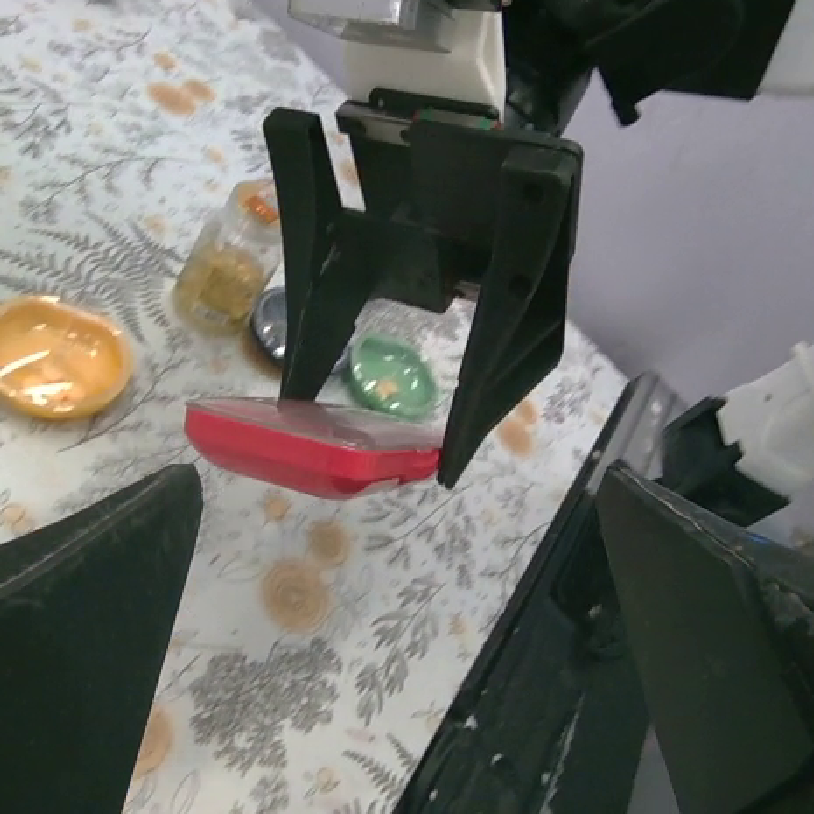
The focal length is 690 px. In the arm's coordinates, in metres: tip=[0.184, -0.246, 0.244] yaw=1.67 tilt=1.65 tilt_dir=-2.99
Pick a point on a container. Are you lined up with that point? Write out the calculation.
Container: at (308, 447)
Spot straight below the gripper: (103, 761)
Offset right in the picture ≈ -0.006 m, ignoring height (the point only appears right of the landing spot because of the viewpoint)
Offset up in the picture ≈ 0.035 m
Picture right, in the arm's axes = (cos(yaw), sin(yaw)) = (cos(1.67), sin(1.67)) = (-0.099, 0.995)
Picture up, in the arm's axes = (-sin(yaw), cos(yaw)) = (-0.995, -0.099)
Move = offset right · picture right + offset up · picture up = -0.006 · (-0.099, 0.995) + 0.035 · (-0.995, -0.099) = (-0.034, -0.009) m
Goal = tip + move = (0.184, -0.246) + (-0.034, -0.009) = (0.150, -0.255) m
Length of the move = √((-0.034)² + (-0.009)²) = 0.035 m
Lined up (within 0.02 m)? 0.035 ≥ 0.02, so no
